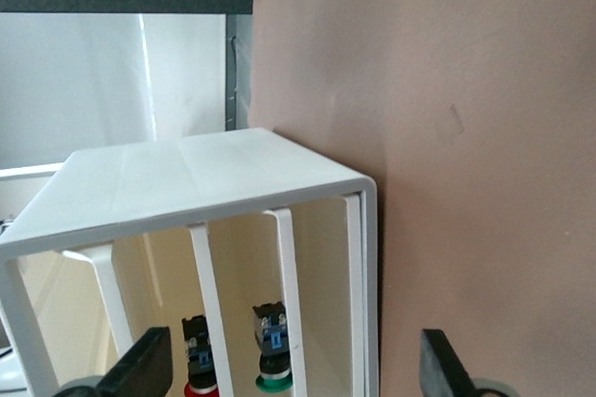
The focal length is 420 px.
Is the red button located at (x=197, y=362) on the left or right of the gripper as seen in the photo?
left
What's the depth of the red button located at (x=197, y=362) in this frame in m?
0.374 metres
